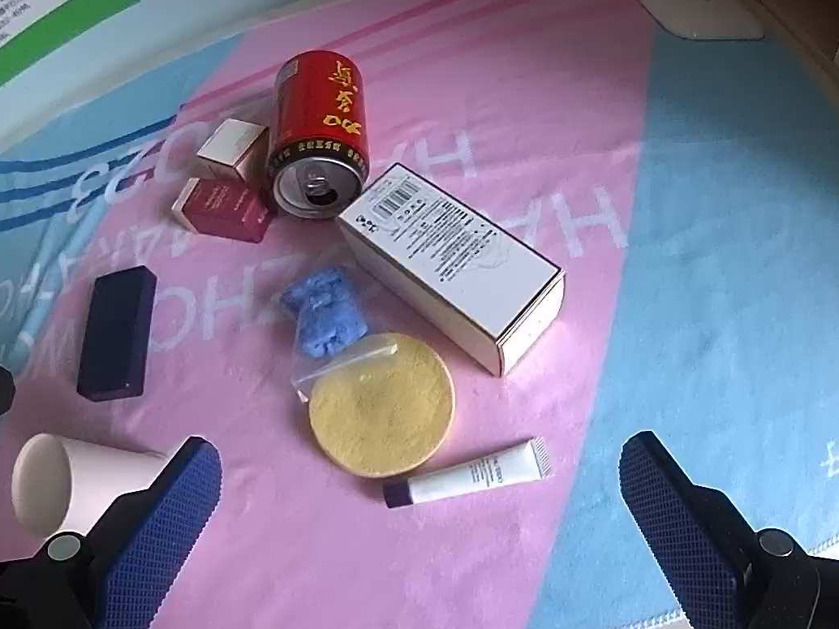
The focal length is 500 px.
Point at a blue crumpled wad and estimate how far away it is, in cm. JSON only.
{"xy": [324, 312], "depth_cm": 26.0}
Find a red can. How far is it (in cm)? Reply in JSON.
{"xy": [320, 125], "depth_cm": 27.3}
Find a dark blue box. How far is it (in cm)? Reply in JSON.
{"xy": [118, 332], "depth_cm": 28.8}
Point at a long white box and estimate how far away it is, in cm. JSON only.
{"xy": [454, 263], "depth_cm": 23.1}
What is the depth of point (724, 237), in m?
0.264
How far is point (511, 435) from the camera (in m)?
0.239
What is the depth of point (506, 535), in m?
0.217
